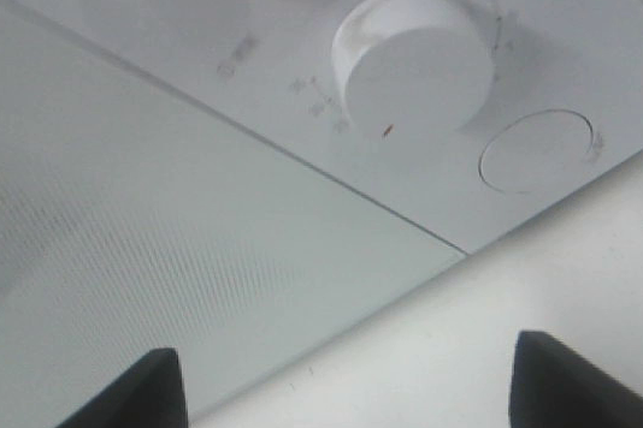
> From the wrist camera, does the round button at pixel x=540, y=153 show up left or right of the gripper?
right
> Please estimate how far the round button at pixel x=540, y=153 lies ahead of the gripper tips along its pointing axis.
7.7 centimetres
